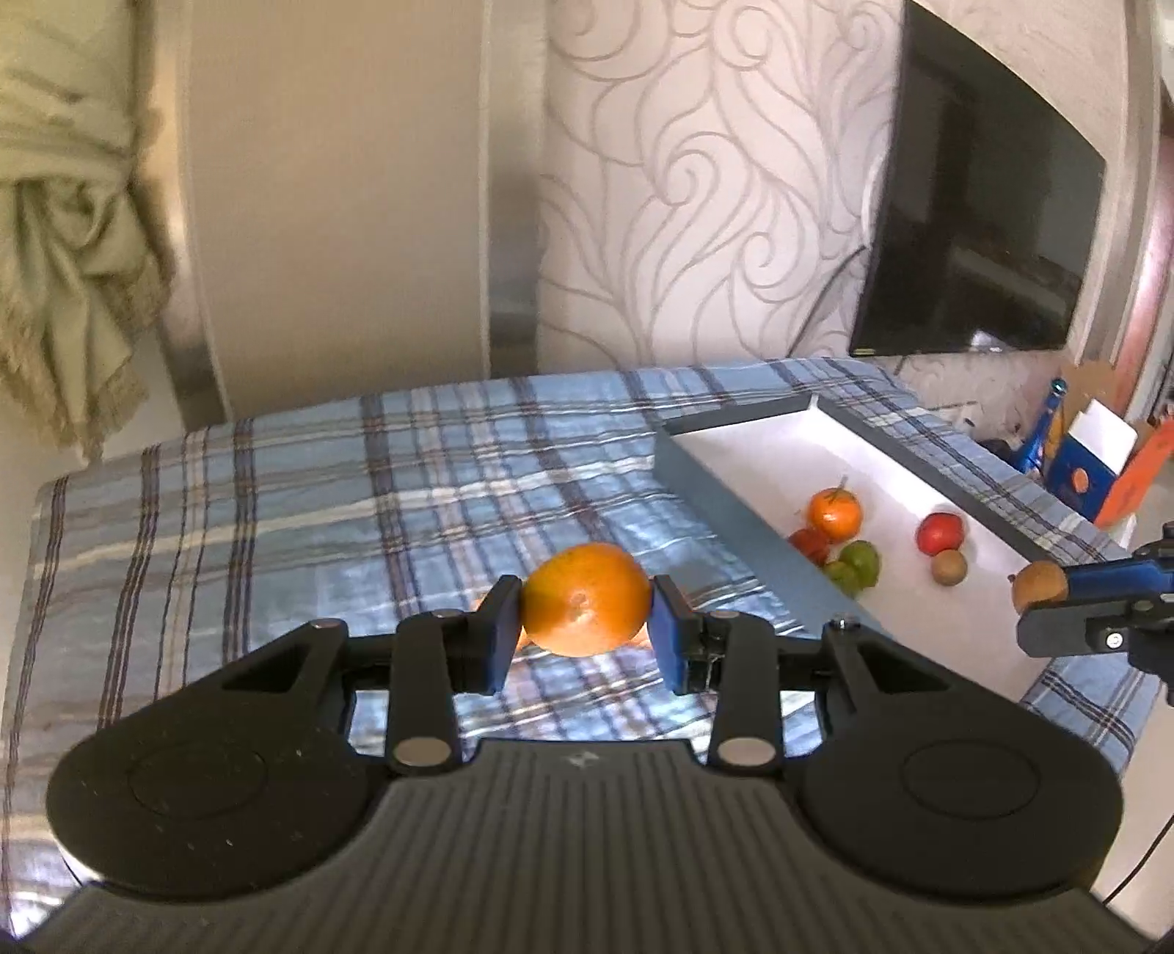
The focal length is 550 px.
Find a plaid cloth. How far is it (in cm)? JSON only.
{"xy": [368, 511], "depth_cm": 34.8}
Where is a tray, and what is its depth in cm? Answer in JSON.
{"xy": [748, 465], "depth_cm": 41.1}
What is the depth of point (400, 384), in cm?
53.8
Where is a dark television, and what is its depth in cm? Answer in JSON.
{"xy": [992, 183], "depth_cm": 62.1}
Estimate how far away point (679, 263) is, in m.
0.635
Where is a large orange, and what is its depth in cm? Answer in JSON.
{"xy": [588, 597], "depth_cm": 13.4}
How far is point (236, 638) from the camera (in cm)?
24.9
